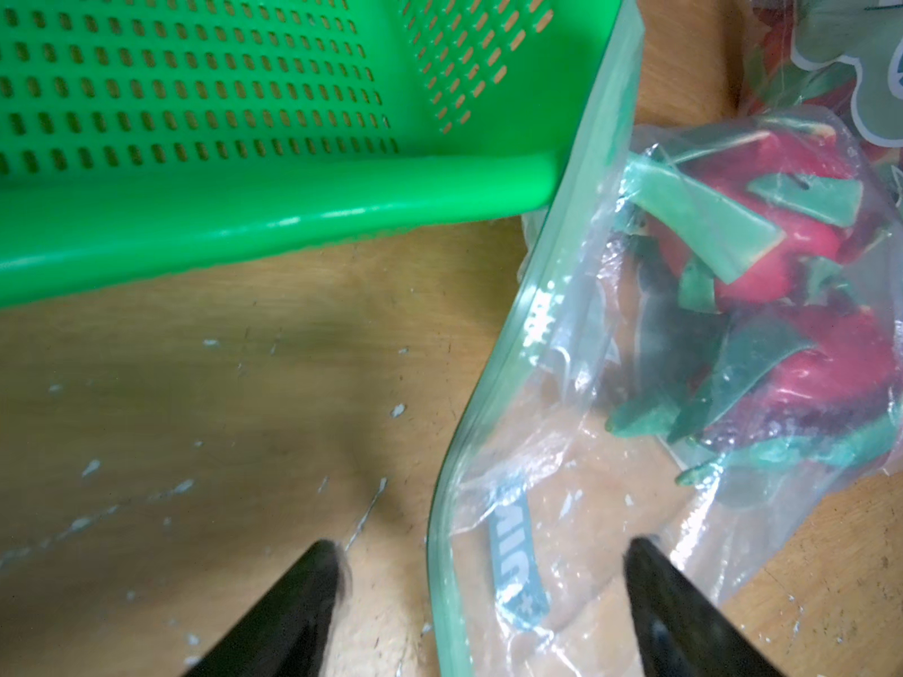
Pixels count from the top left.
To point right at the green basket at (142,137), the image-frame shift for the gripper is up.
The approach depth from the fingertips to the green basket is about 0.090 m.
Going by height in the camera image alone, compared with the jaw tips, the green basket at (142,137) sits higher.
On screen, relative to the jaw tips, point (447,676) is lower.
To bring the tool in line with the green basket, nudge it left.
